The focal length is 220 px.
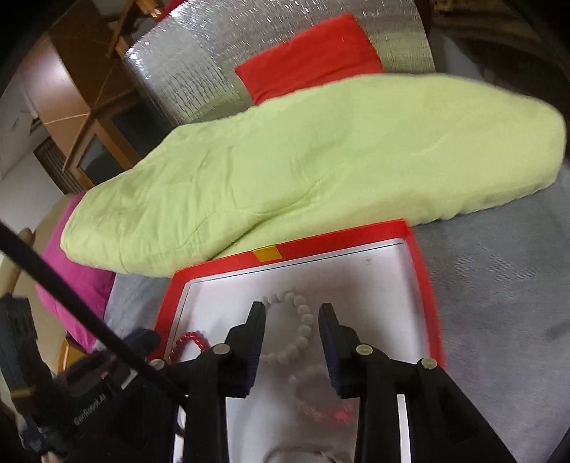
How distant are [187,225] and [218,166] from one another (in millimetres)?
79

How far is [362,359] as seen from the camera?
0.235ft

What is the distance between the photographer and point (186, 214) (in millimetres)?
238

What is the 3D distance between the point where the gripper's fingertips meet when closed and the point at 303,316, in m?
0.045

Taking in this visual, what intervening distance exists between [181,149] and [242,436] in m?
0.467

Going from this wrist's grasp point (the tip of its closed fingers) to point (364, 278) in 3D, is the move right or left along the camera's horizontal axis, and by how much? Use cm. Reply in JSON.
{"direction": "right", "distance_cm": 6.0}

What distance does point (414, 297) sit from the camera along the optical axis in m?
0.141

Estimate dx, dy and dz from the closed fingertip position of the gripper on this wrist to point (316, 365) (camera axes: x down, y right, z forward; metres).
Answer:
(0.047, 0.019, 0.014)

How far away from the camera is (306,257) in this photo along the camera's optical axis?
202 millimetres

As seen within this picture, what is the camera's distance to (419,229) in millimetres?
177

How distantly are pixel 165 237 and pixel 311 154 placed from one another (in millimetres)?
199

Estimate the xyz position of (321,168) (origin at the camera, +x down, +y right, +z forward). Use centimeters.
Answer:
(-7.8, 3.1, 19.6)

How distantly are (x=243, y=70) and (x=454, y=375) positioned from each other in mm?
810

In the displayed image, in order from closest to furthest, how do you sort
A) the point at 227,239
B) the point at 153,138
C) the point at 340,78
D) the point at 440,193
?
the point at 440,193
the point at 227,239
the point at 340,78
the point at 153,138

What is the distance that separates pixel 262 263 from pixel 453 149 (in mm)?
213

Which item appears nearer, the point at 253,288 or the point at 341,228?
the point at 341,228

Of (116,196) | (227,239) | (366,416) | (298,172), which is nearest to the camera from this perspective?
(366,416)

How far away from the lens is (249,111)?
43.7 cm

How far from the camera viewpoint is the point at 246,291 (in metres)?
0.215

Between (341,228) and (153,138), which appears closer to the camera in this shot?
(341,228)

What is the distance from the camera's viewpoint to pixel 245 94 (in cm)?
59.4

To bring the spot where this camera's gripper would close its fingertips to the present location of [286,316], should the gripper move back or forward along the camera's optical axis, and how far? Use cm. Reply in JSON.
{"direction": "forward", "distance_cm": 5.1}

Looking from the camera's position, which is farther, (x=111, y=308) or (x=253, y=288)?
(x=111, y=308)

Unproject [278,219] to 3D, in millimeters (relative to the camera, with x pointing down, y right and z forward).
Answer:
(-31, -10, 215)

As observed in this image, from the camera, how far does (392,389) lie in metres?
0.055

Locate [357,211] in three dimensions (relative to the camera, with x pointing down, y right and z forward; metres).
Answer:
(-0.033, 0.058, 0.176)

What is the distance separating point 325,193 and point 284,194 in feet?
0.126
